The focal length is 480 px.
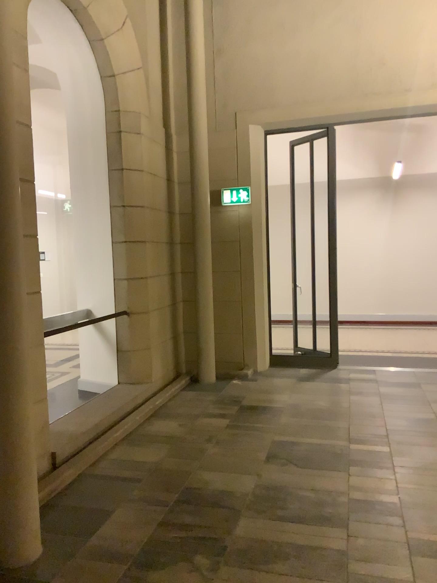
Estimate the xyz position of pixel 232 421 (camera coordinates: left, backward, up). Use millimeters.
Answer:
(-133, -4375, -1235)

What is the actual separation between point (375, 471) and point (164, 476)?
1.45 meters

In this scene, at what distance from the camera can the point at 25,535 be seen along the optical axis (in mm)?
2432

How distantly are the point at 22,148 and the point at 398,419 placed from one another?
144 inches

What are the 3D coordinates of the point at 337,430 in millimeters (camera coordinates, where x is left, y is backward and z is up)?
(-1000, -4043, -1218)

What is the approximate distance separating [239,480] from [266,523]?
549mm

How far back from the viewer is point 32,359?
2.46 meters

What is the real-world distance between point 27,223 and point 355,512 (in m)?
2.42

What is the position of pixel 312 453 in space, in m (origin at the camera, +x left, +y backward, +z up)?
(-0.71, -3.62, -1.26)

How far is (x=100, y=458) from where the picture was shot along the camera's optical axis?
363cm

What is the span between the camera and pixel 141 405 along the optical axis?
15.6 feet

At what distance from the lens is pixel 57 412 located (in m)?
4.53

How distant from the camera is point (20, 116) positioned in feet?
7.88

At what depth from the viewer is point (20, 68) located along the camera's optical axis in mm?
2389

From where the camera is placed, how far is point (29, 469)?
8.02 ft

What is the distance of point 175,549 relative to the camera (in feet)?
8.22

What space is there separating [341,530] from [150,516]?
109 cm
